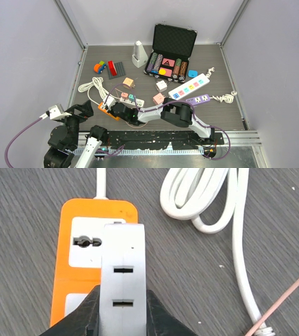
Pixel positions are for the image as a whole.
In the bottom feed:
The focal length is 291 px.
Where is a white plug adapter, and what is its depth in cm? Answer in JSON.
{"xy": [122, 281], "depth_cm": 10.6}
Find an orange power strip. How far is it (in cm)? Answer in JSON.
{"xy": [82, 227], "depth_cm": 16.8}
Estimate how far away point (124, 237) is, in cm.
11.3
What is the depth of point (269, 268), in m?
0.203
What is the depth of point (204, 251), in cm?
20.3
